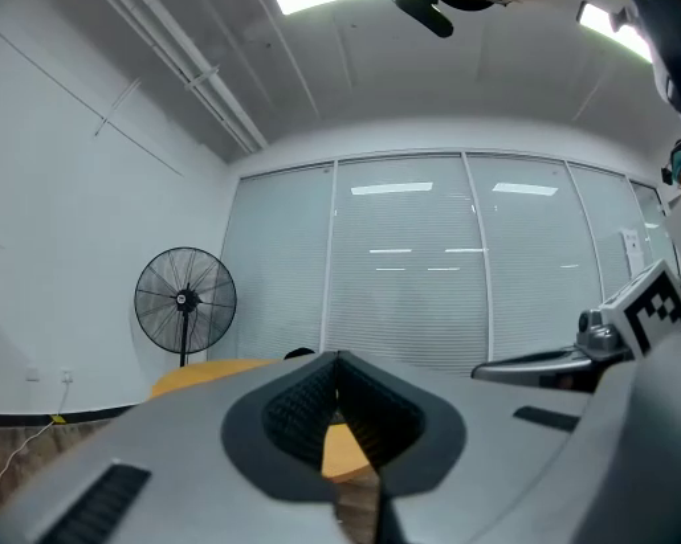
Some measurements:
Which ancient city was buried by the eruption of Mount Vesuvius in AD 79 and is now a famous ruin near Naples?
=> The city was Pompeii.
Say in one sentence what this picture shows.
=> A wide-angle view from a gripper shows a room with a black standing fan, white walls and a row of glass panels with blinds.
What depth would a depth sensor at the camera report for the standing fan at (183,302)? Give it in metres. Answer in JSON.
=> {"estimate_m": 1.22}
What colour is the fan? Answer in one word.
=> Black
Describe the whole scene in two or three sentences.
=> The camera looks out over a grey gripper with dark jaws into an indoor room with white walls and bright ceiling lights. A black fan stands near the corner on the left, beside a long row of glass panels with blinds. On the right there are some mechanical parts and a black-and-white square marker.
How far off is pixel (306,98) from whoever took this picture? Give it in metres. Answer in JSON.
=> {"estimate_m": 1.94}
